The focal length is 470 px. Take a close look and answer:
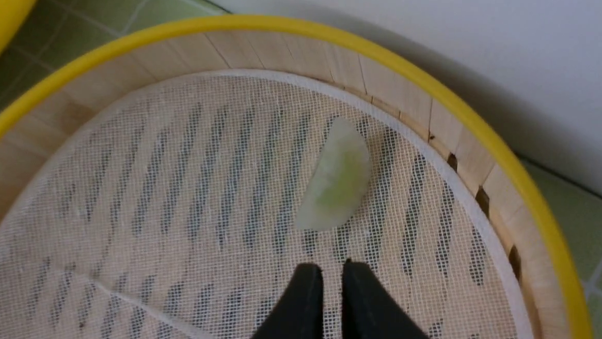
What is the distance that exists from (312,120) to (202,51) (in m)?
0.056

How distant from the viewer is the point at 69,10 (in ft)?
0.976

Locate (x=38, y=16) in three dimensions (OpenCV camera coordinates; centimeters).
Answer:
(-16.4, -9.6, 30.1)

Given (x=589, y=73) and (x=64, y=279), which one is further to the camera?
(x=64, y=279)

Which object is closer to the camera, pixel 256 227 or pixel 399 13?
pixel 399 13

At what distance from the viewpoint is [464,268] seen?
0.589ft

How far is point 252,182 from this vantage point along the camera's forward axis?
214 mm

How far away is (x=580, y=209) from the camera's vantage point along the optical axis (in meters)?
0.204

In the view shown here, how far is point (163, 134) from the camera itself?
0.741 ft

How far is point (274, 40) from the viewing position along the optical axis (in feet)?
0.654

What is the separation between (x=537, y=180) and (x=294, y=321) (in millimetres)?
170

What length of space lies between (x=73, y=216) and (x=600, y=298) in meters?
0.236

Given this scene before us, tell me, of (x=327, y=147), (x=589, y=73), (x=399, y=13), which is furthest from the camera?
(x=327, y=147)

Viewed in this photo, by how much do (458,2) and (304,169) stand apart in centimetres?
9.3

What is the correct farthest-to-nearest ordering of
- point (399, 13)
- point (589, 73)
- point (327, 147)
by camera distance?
1. point (327, 147)
2. point (399, 13)
3. point (589, 73)

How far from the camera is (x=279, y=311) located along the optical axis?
0.090 m

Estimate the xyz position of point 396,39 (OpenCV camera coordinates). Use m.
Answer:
(0.040, -0.054, 0.194)

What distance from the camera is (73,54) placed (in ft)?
0.932

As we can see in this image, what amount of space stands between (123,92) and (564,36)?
176 millimetres

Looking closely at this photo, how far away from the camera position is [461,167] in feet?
0.628

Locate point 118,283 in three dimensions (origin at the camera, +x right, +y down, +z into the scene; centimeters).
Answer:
(-8.3, 5.2, 21.5)

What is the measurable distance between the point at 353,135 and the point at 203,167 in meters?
0.072
